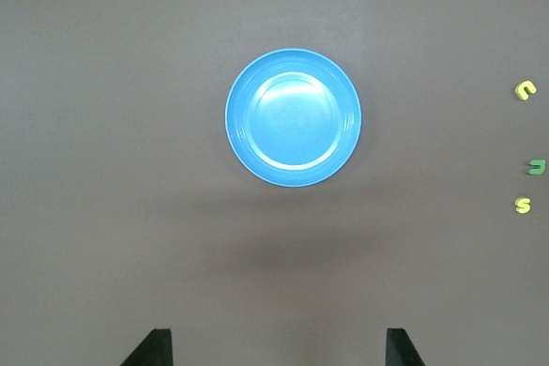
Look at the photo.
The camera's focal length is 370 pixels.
from the fingertips, is the blue plate located at (293,108) under 70 cm away yes
